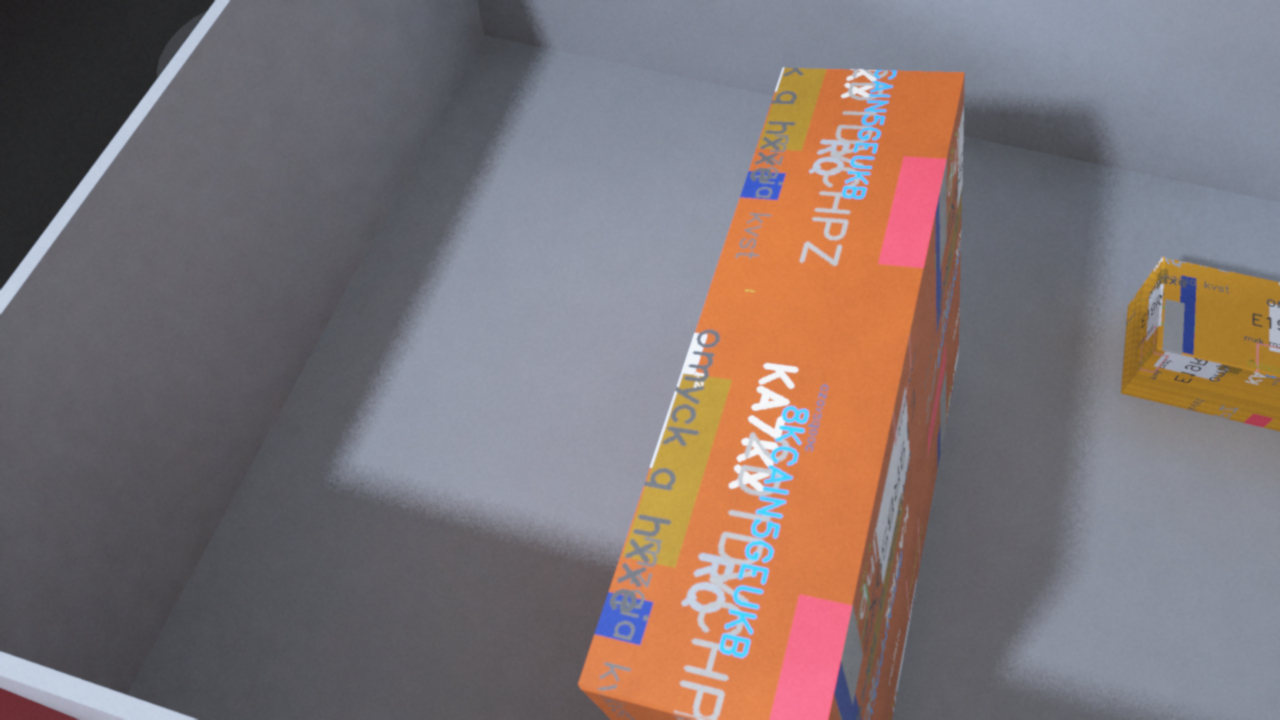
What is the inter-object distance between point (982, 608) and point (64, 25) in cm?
57.2

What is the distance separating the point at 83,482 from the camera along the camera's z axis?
348 mm

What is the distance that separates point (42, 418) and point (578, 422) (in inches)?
8.33

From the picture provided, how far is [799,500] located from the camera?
0.260 meters

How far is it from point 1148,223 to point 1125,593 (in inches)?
7.66

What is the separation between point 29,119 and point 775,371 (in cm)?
50.3

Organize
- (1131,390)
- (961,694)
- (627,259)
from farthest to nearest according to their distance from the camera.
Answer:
(627,259)
(1131,390)
(961,694)

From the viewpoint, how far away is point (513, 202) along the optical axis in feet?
1.718

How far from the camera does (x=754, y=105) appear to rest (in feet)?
1.817

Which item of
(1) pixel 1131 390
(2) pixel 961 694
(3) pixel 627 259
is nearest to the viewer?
(2) pixel 961 694

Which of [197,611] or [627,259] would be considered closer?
[197,611]

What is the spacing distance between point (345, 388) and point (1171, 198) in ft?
1.363

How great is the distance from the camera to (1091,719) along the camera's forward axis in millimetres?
393

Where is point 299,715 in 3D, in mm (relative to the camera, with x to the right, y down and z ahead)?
(-132, 138, 399)

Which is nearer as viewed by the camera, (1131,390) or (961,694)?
(961,694)

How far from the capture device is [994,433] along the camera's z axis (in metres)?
0.454

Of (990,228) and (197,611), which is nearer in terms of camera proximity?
(197,611)

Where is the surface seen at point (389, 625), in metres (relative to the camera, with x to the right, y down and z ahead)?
(-0.101, 0.107, 0.416)

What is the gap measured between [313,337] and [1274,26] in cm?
44.3

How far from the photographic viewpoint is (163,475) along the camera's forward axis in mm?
391

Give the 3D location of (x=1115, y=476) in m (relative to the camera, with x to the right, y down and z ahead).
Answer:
(0.204, 0.050, 0.442)

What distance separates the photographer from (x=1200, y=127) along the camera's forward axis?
1.610 ft

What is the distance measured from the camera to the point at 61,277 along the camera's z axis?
1.031ft
